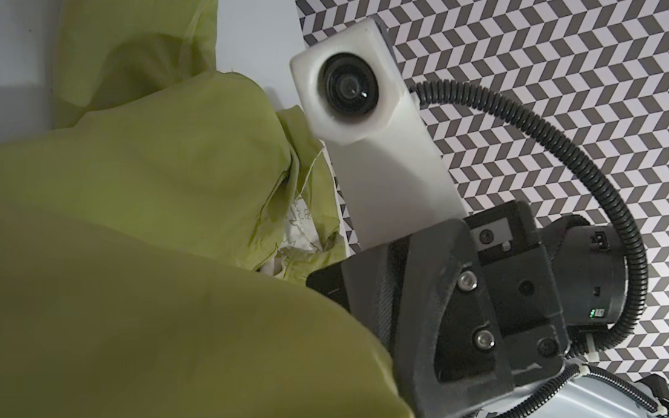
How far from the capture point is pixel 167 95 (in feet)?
1.059

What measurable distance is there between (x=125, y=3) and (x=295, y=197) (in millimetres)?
196

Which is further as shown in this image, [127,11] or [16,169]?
[127,11]

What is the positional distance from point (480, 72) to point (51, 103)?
0.536 metres

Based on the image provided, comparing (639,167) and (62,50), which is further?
(639,167)

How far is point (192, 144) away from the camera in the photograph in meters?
0.323

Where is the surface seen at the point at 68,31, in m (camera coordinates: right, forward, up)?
(-0.158, 0.298, 0.096)

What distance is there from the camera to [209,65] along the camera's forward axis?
0.420m

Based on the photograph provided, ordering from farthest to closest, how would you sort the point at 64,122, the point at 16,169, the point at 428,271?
the point at 64,122
the point at 16,169
the point at 428,271

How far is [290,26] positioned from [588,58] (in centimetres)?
42.4

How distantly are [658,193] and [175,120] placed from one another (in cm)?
63.6

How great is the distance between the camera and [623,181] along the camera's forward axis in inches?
22.42

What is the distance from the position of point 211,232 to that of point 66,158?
0.100 meters

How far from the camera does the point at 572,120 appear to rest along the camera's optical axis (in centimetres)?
58.8

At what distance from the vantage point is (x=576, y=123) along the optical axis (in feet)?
1.923

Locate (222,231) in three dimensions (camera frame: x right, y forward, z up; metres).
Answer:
(-0.084, 0.337, -0.021)

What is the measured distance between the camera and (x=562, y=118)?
593mm

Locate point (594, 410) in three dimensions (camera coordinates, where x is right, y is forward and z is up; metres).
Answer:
(0.223, 0.300, -0.160)

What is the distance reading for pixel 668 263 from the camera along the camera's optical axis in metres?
0.560

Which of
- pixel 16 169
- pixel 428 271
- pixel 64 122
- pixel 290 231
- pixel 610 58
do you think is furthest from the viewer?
pixel 610 58

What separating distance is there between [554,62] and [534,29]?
52 millimetres

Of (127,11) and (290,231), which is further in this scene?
(290,231)

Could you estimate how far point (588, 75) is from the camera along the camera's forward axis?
1.869 feet
